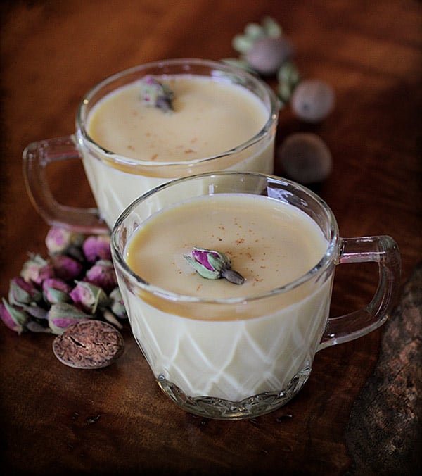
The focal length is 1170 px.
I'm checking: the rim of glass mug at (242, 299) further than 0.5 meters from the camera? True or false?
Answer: False.
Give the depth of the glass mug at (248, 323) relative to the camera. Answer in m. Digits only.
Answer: 0.401
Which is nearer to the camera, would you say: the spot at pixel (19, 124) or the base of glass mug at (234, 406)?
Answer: base of glass mug at (234, 406)
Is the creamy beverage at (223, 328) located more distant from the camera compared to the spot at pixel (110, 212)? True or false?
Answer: False.
